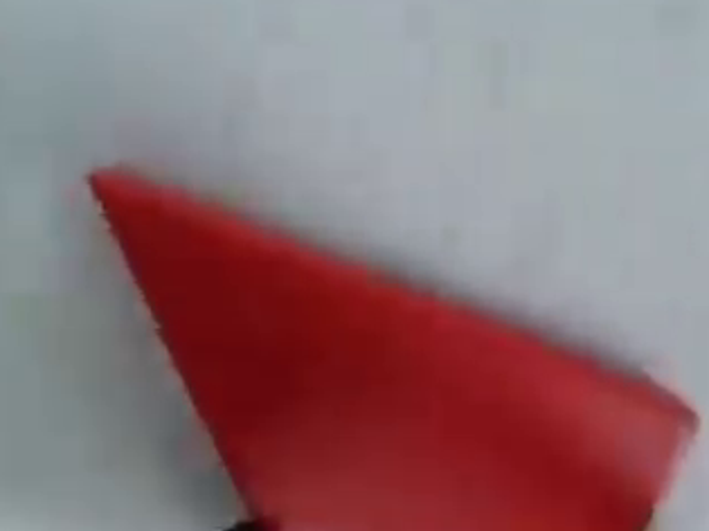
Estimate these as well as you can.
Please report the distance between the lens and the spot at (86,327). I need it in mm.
around 116 millimeters
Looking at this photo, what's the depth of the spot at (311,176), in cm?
around 10.9 centimeters
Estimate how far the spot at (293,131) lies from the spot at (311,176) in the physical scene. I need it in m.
around 0.005 meters
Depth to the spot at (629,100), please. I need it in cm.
around 10.3 centimeters
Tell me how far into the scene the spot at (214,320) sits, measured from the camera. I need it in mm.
around 112 millimeters
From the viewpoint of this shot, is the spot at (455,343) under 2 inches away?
no
